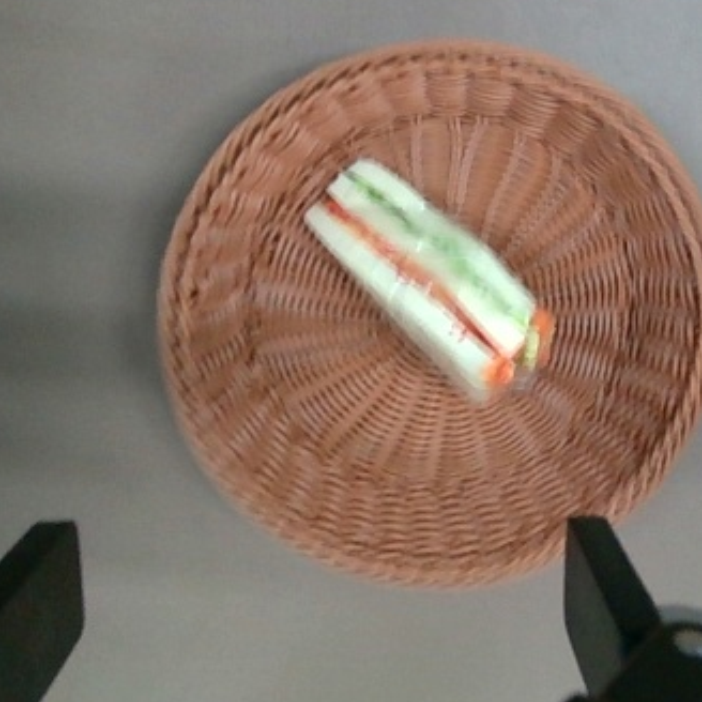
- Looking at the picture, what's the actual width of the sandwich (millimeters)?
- ~57 millimeters
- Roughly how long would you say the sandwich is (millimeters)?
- ~145 millimeters
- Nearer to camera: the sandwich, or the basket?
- the sandwich
